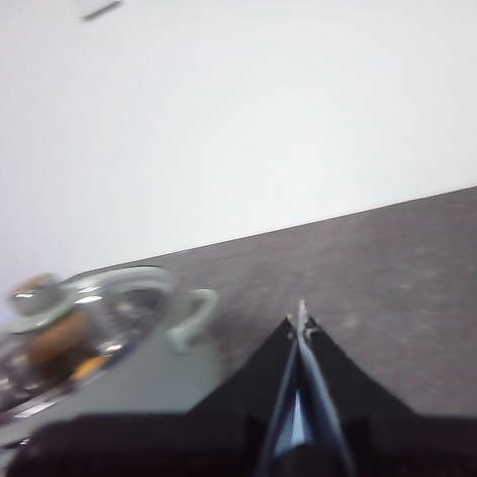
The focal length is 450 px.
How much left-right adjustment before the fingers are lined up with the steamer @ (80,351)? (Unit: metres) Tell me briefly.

The arm's lateral step to align the jaws with the steamer @ (80,351) is 0.230 m left.

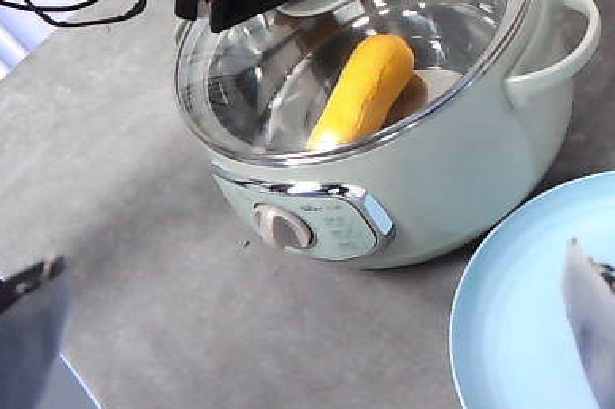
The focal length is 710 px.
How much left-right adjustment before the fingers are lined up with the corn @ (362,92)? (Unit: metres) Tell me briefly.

The arm's lateral step to align the jaws with the corn @ (362,92) is 0.026 m right.

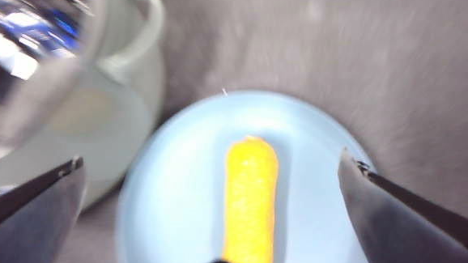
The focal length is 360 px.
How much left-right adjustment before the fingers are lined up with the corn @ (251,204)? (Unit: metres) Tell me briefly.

The arm's lateral step to align the jaws with the corn @ (251,204) is 0.026 m right.

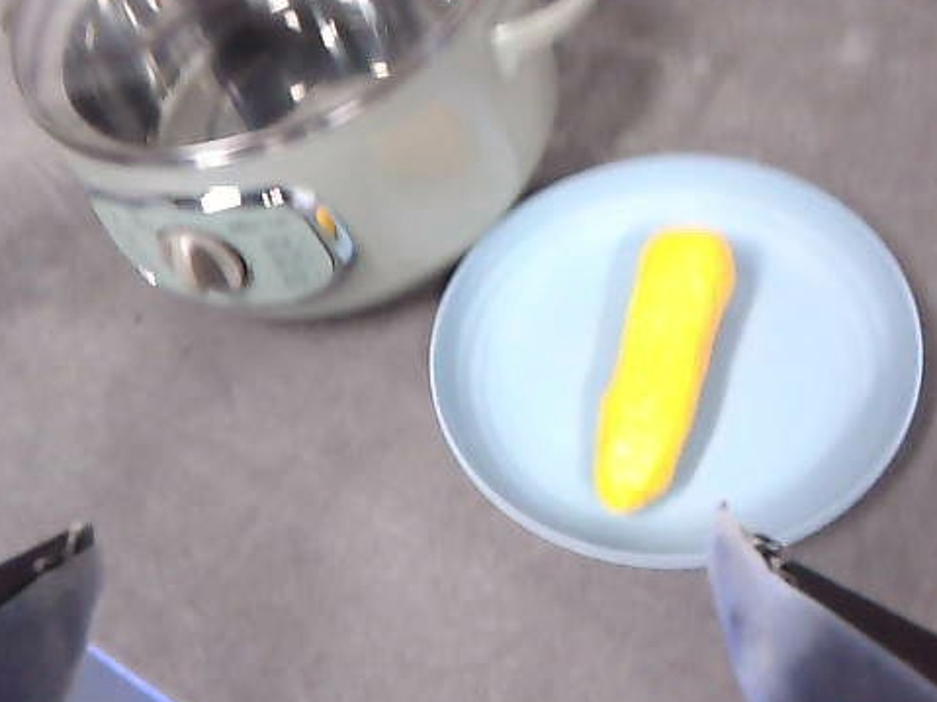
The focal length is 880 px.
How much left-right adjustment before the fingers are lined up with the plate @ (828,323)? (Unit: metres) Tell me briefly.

The arm's lateral step to align the jaws with the plate @ (828,323) is 0.177 m right.

